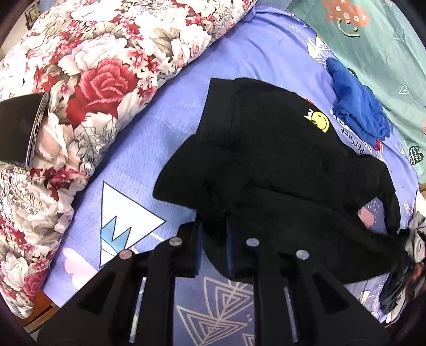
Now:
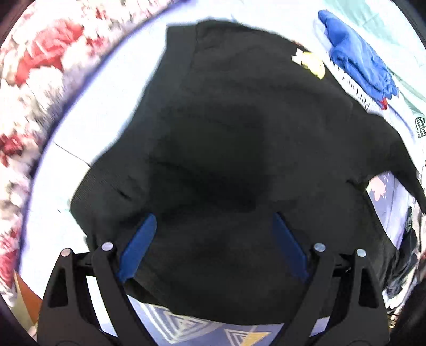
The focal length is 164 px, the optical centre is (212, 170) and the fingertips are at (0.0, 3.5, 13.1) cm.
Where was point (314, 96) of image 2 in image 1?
[319, 147]
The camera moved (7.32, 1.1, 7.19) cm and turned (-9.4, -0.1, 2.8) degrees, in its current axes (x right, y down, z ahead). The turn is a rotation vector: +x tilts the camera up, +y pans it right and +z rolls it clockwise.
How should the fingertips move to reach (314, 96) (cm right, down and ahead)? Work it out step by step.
Same point in image 1: (319, 147)
Lens distortion: too large to triangulate
Depth by eye ≈ 15.3 cm
Right of the camera ≈ 12.1 cm
Down from the camera ≈ -8.8 cm
Offset = (right, down, depth) - fingertips = (12.1, -8.8, 15.3) - (0.0, 3.5, 13.1) = (12.1, -12.3, 2.2) cm
Would the fingertips close on that exact spot? no
